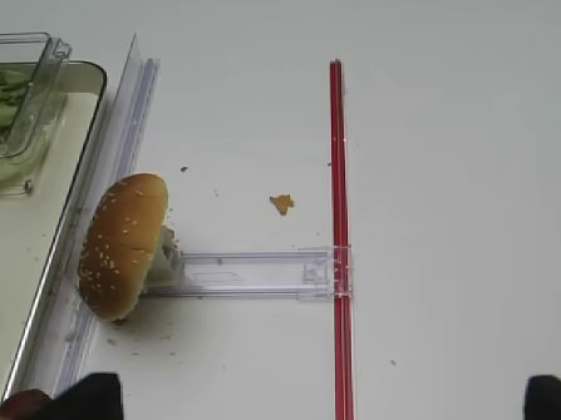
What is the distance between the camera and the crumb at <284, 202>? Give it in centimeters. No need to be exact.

45

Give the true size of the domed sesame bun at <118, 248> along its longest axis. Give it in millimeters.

84

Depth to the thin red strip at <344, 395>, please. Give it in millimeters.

355

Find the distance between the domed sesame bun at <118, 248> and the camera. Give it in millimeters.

325

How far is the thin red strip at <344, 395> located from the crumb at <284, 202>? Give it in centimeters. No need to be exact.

16

